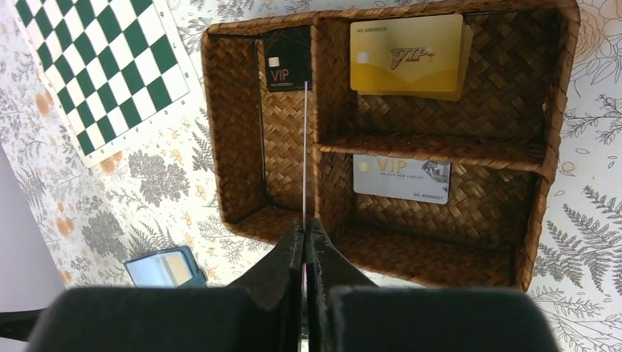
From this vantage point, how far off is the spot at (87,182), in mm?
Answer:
Approximately 607 millimeters.
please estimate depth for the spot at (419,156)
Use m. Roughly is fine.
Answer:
Approximately 0.23 meters.
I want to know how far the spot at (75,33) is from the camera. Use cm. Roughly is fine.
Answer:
Approximately 49 centimeters.
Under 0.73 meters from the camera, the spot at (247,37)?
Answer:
Yes.
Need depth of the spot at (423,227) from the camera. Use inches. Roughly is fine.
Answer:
Approximately 13 inches.
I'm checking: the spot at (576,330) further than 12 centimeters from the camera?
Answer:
Yes.
